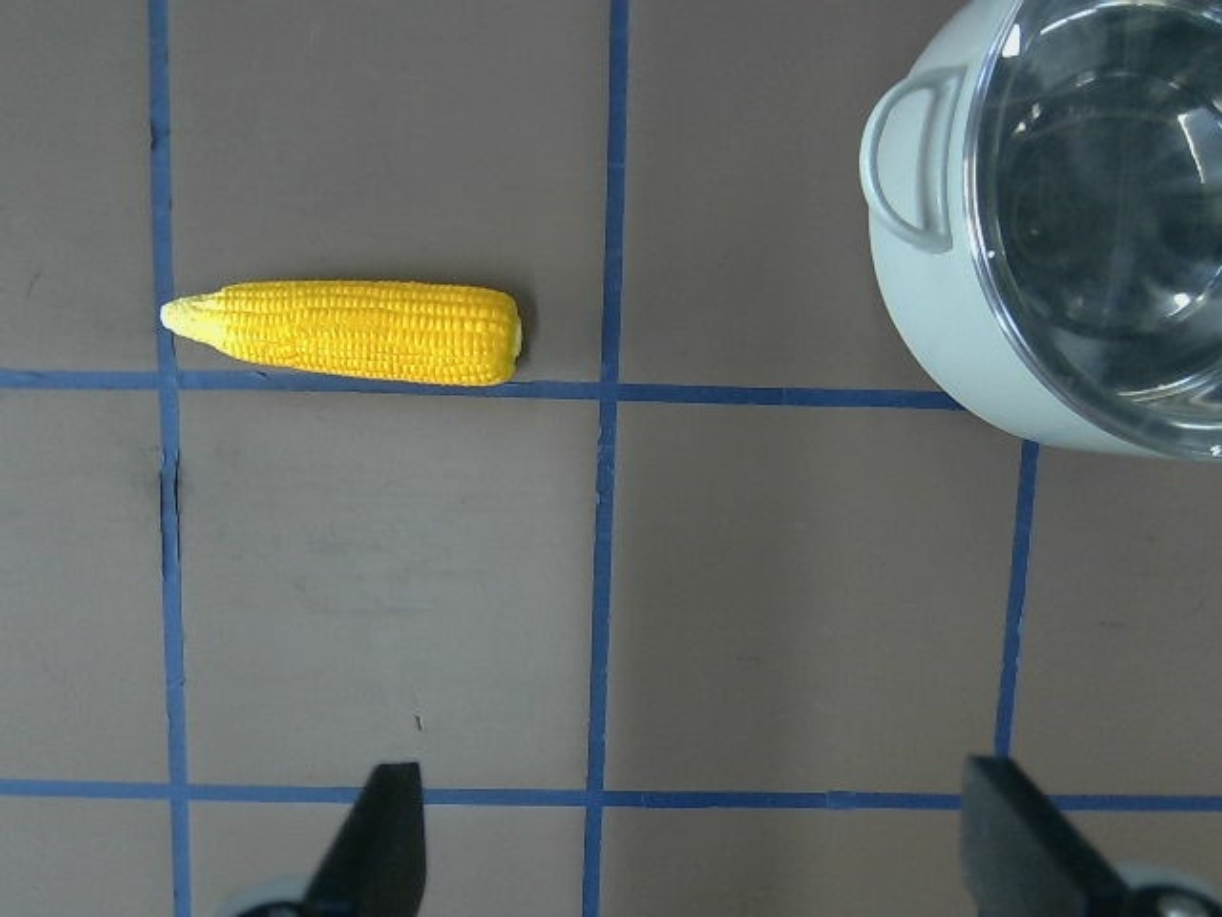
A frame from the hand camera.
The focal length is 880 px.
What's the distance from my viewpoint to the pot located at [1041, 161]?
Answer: 0.44 m
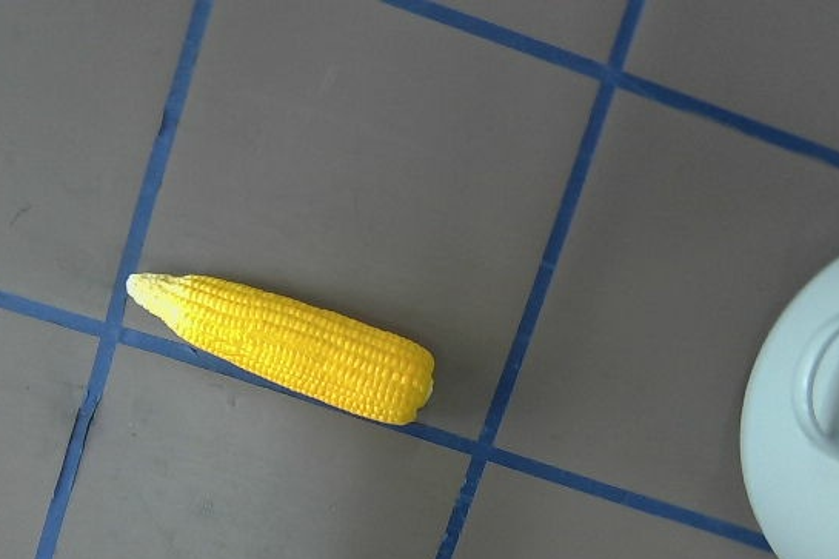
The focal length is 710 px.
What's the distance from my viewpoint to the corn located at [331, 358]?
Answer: 0.40 m
